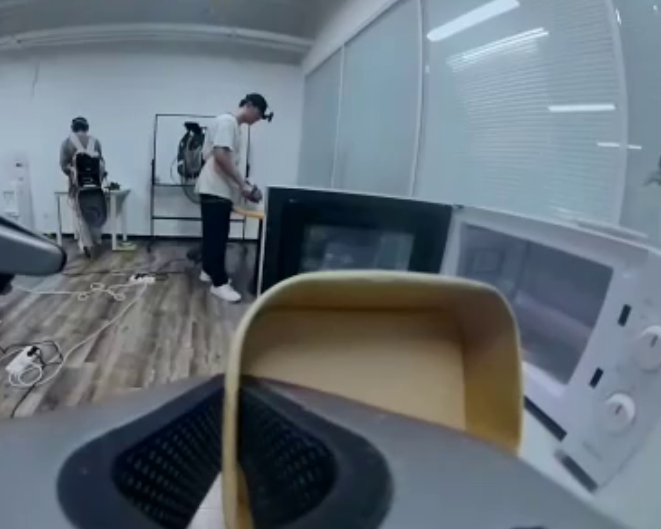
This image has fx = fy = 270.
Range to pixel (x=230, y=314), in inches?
~74.3 inches
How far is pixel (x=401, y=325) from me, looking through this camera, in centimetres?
~16.7 centimetres
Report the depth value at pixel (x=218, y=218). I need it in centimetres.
~195.1 centimetres
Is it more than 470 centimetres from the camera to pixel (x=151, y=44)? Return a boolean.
False
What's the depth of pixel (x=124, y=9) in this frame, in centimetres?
~179.1 centimetres
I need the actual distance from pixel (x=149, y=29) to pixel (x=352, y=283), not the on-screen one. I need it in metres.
~3.818 metres
